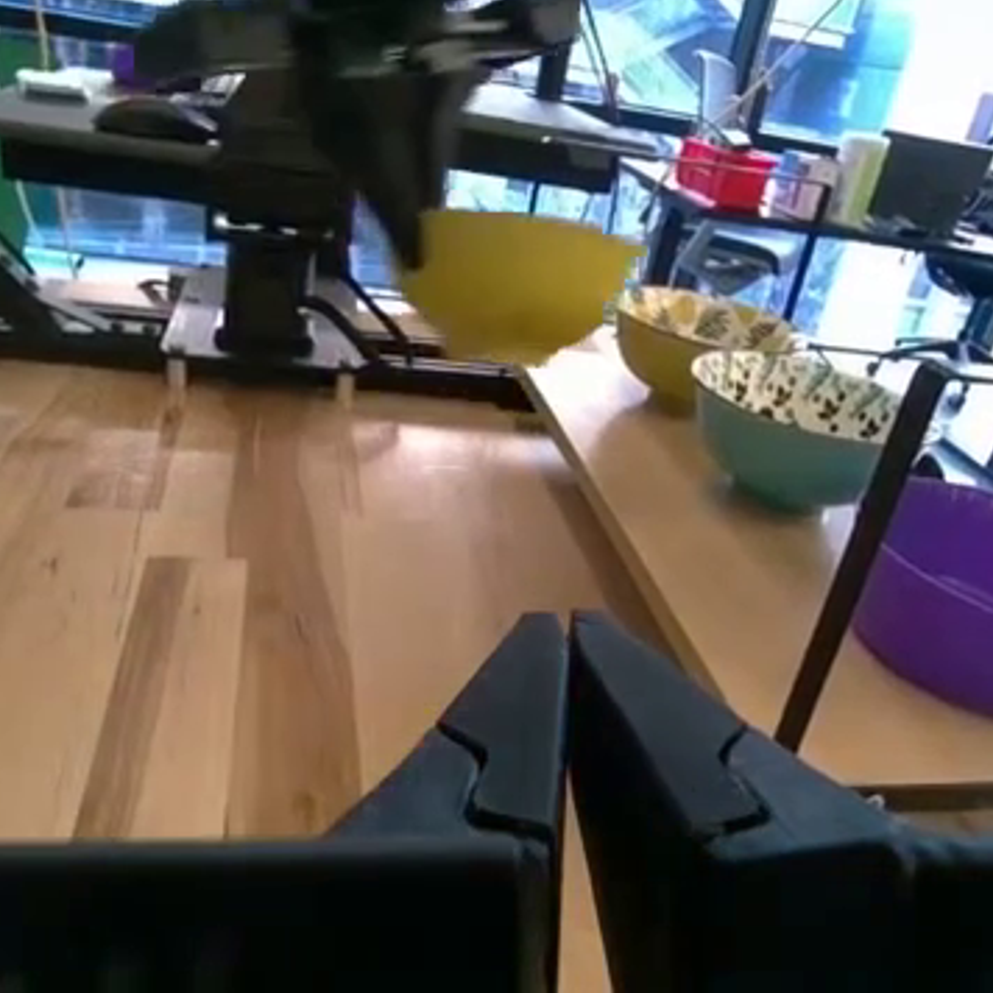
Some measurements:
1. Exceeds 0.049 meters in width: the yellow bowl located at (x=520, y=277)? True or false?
true
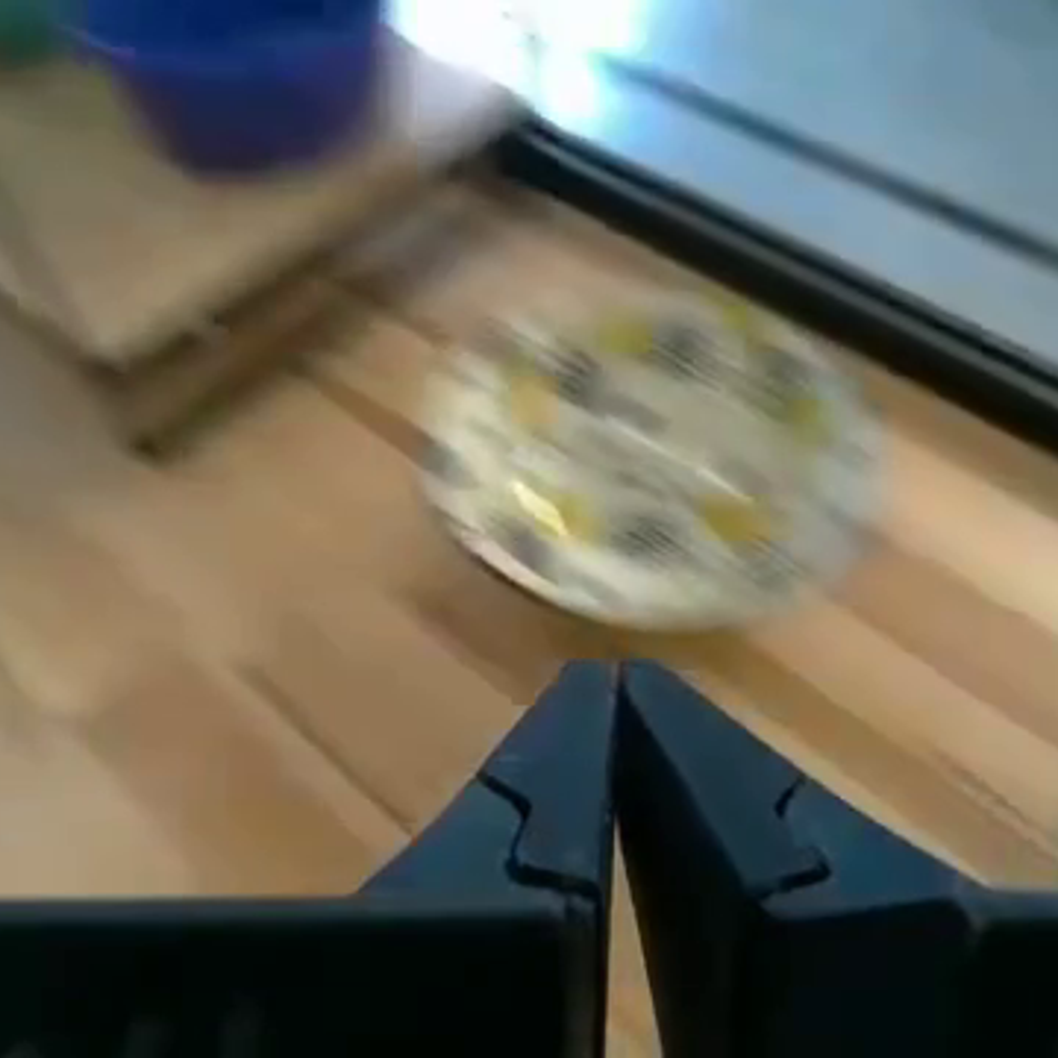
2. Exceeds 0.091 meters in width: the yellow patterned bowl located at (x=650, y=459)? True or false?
true
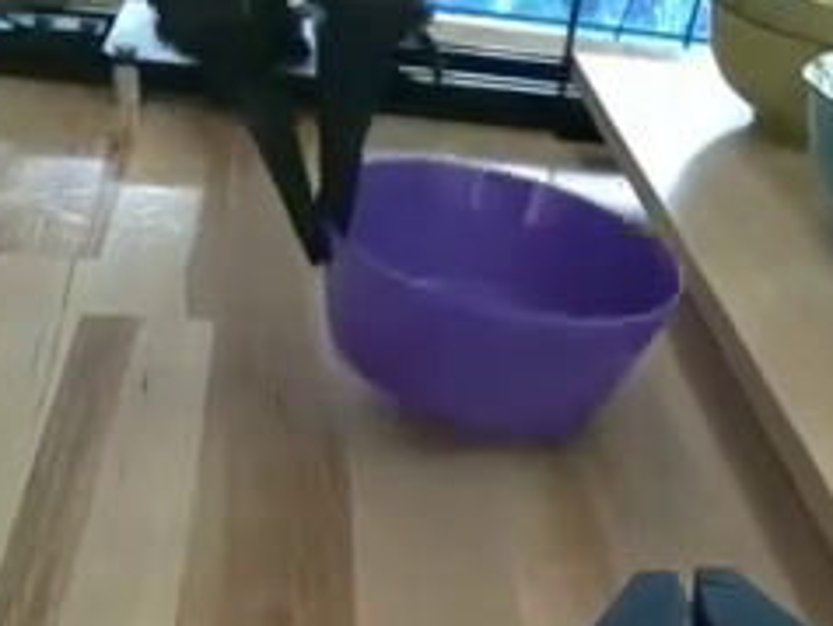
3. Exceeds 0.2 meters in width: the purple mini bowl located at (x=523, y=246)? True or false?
false
